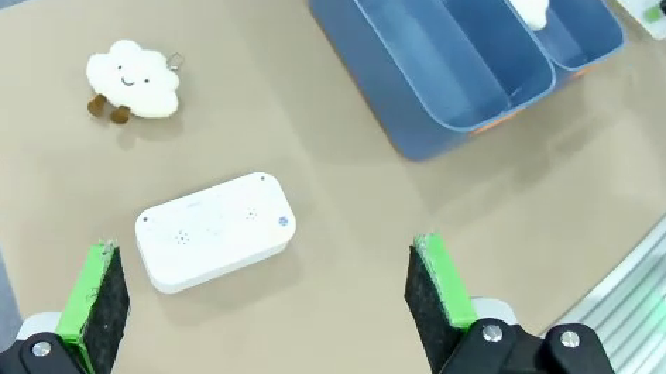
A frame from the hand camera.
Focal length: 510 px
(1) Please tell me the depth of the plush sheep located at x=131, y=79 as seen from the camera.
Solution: The camera is 495 mm from the plush sheep located at x=131, y=79.
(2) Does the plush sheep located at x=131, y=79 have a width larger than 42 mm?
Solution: Yep.
